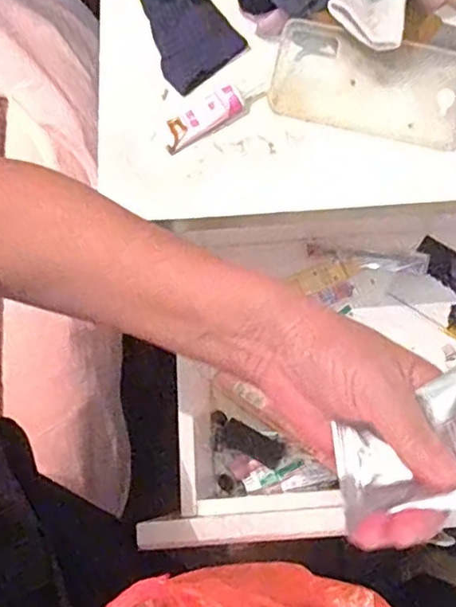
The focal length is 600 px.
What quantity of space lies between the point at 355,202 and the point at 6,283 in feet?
0.93

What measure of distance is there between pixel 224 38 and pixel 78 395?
0.37 metres

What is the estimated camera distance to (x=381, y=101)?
1.701 feet

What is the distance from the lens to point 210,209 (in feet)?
1.70

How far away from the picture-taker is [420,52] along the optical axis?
1.676ft

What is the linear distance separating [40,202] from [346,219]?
26.6 cm

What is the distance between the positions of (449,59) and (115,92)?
11.36 inches

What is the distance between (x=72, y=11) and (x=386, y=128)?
42.5cm

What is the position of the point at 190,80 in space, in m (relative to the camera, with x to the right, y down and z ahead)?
(-0.032, -0.198, 0.547)

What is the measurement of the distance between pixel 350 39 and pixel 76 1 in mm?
388

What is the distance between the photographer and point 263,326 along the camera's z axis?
31.1cm

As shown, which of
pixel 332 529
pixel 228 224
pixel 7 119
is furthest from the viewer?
pixel 7 119

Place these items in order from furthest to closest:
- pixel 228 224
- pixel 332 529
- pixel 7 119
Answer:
1. pixel 7 119
2. pixel 228 224
3. pixel 332 529

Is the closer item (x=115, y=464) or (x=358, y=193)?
(x=358, y=193)

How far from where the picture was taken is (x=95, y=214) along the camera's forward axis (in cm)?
35.0

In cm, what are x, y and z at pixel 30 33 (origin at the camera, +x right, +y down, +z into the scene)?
(-20.7, -28.6, 67.2)

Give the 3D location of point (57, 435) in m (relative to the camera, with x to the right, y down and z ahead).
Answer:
(-0.166, 0.130, 0.599)

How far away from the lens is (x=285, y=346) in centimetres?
30.3

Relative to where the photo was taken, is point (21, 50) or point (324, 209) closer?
point (324, 209)

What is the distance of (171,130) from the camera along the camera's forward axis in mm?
529

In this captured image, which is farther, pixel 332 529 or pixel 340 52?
pixel 340 52

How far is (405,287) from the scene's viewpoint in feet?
2.18

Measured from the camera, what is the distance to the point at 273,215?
0.52 meters
